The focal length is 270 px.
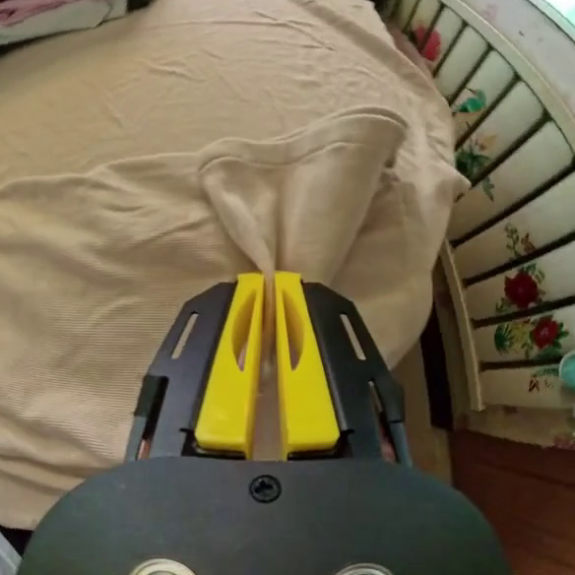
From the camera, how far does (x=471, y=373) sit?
76.4 centimetres

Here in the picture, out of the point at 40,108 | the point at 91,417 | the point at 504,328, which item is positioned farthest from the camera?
the point at 504,328

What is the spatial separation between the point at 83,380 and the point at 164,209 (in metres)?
0.17

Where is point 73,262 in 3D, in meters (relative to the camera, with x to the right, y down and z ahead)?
(-0.193, -0.022, 0.200)

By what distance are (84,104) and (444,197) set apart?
1.528 ft

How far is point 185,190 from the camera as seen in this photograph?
9.22 inches

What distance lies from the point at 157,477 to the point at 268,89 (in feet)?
1.25

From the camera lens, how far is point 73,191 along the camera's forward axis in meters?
0.21

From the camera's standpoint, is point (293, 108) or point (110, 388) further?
point (293, 108)

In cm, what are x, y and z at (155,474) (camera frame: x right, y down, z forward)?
(-2.6, 3.9, 4.5)

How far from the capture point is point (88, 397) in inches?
6.98

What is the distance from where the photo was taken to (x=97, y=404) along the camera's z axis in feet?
0.58

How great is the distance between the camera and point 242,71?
29.5 cm

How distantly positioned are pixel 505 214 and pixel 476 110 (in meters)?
0.32

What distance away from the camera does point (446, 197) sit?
0.940 feet

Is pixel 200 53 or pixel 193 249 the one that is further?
pixel 200 53

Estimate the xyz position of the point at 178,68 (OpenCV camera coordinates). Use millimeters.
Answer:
(-141, -296, 280)

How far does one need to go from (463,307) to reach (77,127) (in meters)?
1.03

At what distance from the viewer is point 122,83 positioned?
26.0cm

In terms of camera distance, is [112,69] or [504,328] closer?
[112,69]

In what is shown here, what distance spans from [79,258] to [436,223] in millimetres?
362

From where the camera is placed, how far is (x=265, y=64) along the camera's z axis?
0.31 meters

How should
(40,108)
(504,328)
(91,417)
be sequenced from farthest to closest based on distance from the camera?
1. (504,328)
2. (40,108)
3. (91,417)
